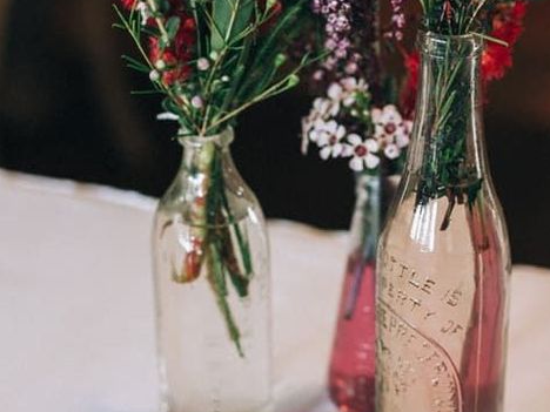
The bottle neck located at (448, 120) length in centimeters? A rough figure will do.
approximately 7 centimeters
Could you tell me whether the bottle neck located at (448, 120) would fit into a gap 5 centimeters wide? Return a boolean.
true
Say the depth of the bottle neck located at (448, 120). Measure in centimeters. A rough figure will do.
approximately 98 centimeters
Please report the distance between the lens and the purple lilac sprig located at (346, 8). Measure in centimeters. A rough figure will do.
approximately 99 centimeters
